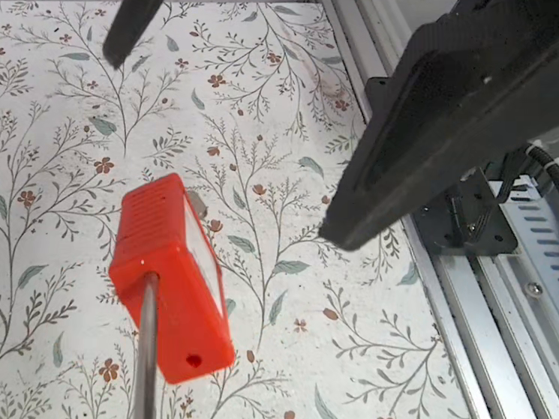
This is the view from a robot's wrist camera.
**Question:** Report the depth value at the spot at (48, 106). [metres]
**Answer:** About 0.466 m from the camera.

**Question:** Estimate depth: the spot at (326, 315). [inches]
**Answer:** I'd say 15.9 in.

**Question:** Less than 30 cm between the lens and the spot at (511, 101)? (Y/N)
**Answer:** Y

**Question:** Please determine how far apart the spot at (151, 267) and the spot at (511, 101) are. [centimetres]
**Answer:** Roughly 8.5 cm in a straight line.

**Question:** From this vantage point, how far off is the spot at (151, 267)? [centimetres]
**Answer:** Close to 12.0 cm.

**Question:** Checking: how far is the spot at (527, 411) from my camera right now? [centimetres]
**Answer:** The depth is 39.9 cm.

